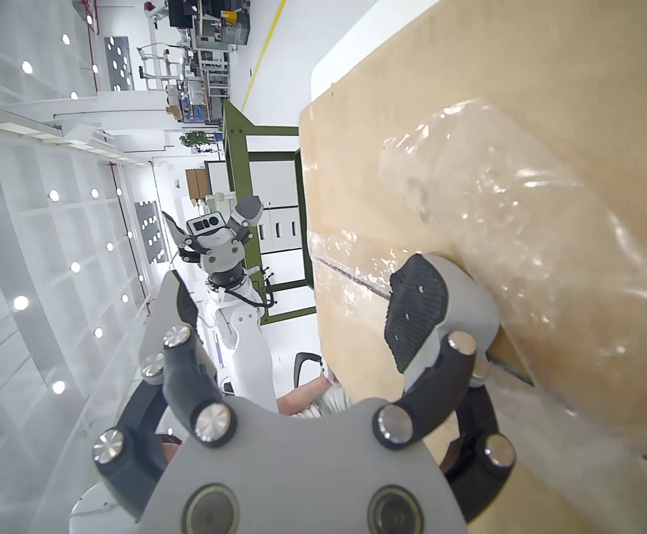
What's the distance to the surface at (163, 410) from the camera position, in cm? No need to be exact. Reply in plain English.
In this image, the depth of the surface at (163, 410) is roughly 7 centimeters.
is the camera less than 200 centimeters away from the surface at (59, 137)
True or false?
false
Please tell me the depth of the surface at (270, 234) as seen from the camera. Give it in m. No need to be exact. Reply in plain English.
Along the camera's viewing axis, the surface at (270, 234) is 1.79 meters out.
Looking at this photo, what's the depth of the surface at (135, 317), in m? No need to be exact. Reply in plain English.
From the lens, the surface at (135, 317) is about 5.66 meters away.
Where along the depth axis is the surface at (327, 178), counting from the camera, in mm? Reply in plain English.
In this image, the depth of the surface at (327, 178) is roughly 161 millimeters.
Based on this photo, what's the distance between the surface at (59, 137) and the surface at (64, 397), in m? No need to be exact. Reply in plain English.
The Euclidean distance from the surface at (59, 137) to the surface at (64, 397) measures 4.29 meters.
